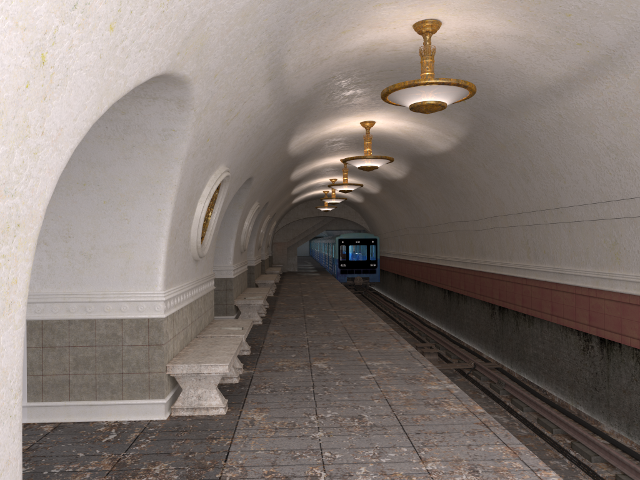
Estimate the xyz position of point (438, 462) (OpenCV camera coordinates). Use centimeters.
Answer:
(90, 169, 421)

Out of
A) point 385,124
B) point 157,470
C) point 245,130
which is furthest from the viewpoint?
point 385,124

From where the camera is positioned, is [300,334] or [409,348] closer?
[409,348]

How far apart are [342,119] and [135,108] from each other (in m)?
6.23

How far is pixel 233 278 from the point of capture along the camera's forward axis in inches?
447

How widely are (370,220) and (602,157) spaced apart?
2099cm

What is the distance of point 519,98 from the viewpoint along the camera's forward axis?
7.40 m

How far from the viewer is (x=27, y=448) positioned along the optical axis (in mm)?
4591

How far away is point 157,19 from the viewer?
2961 mm

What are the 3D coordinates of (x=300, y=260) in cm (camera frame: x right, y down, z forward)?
(-179, 191, 5049)

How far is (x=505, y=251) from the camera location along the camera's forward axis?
11278 millimetres

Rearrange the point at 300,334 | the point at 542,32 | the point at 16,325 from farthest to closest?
the point at 300,334 → the point at 542,32 → the point at 16,325

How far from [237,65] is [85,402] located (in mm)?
3445

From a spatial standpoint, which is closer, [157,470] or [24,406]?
[157,470]

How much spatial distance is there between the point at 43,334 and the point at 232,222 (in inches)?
241

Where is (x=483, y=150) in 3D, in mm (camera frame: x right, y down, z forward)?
(2924, -1594, 9917)

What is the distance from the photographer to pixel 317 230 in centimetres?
3246

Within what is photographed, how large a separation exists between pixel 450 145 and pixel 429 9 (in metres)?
5.46

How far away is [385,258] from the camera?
87.1 feet

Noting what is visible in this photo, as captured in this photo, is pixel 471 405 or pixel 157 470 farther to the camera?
pixel 471 405

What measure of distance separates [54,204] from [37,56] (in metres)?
3.32

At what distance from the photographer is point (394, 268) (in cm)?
2408

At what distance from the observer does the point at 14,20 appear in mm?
1944
